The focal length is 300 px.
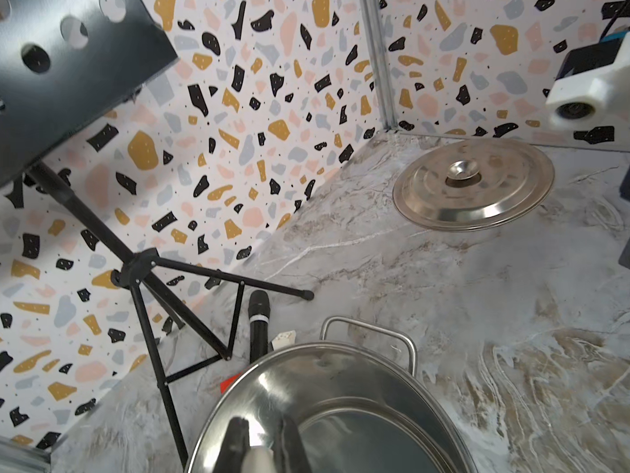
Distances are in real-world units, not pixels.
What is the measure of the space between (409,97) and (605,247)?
0.549 m

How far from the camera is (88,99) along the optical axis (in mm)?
276

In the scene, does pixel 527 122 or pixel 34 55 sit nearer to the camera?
pixel 34 55

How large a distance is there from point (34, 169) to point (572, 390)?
65.7cm

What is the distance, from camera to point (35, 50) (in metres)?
0.256

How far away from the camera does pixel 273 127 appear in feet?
2.377

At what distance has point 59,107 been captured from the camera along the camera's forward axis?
0.266 metres

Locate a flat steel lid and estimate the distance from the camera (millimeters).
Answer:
(472, 185), 645 millimeters

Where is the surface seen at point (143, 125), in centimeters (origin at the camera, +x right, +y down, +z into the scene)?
(-32.0, -19.4, 53.1)

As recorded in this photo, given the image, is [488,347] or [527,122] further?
[527,122]

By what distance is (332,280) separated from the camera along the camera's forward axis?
61.0 cm

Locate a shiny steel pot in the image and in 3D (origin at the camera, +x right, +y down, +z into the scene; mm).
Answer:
(286, 385), at (-36, 167, 349)

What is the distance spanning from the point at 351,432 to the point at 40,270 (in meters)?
0.579

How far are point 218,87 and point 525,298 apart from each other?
0.628 m

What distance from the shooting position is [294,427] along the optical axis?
87 mm

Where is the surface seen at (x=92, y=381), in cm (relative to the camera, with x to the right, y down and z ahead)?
(-49.1, 29.7, 57.3)

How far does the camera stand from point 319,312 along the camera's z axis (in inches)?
22.41

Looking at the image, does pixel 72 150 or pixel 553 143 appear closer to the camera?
pixel 72 150

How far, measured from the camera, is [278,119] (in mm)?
728
